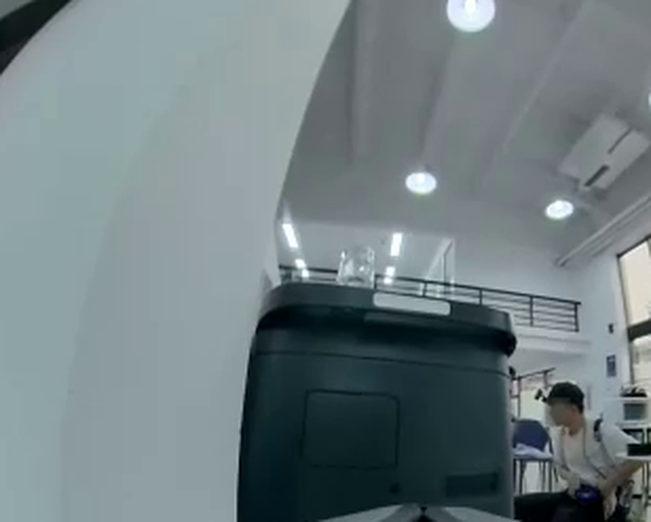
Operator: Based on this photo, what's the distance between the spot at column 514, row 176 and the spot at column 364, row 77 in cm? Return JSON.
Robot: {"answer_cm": 300}
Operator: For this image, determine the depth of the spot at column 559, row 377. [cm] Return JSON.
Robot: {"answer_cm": 500}
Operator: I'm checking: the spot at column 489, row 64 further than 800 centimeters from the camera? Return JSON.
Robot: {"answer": false}
